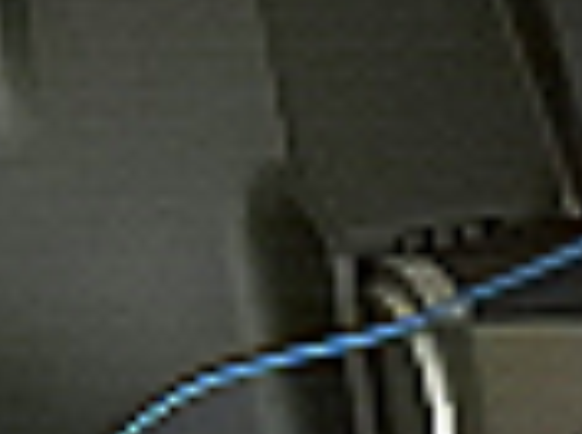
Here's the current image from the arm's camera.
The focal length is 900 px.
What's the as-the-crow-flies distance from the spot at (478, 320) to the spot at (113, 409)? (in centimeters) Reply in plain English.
About 16.9 cm.
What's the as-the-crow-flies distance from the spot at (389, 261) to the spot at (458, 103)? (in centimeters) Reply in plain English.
About 17.1 cm.
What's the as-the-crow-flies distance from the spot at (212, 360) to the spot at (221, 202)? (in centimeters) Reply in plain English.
About 7.7 cm.
